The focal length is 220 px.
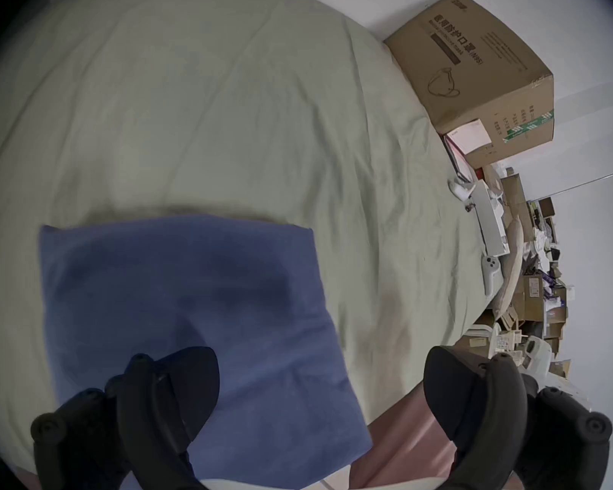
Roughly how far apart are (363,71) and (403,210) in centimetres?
36.2

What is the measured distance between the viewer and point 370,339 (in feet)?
0.717

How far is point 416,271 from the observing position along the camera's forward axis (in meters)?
0.293

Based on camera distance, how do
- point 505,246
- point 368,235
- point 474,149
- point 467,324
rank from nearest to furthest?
1. point 368,235
2. point 467,324
3. point 505,246
4. point 474,149

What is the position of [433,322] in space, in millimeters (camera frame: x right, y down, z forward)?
(205, 125, 295)

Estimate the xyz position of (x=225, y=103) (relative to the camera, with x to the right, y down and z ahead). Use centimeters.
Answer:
(-8.7, -15.0, 18.9)

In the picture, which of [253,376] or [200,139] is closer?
[253,376]

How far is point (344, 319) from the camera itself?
20.7 centimetres

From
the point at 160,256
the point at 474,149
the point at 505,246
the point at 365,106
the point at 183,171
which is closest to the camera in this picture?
the point at 160,256

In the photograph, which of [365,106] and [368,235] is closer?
[368,235]

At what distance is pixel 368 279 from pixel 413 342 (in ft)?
0.419

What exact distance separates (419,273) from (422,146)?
32.9 cm

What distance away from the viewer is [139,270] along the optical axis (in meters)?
0.117

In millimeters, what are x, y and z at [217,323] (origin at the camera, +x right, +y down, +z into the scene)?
(-64, 55, 139)

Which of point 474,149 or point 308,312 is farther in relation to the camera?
point 474,149

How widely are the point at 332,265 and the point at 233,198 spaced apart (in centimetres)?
11.4

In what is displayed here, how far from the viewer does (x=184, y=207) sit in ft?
0.503

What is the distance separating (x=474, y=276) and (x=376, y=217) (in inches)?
16.60

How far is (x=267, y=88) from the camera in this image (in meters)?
0.223

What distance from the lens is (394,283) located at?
25.9cm

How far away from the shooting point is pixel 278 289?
0.168 m

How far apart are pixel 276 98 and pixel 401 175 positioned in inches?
9.10

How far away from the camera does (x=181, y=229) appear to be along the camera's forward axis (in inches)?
5.40
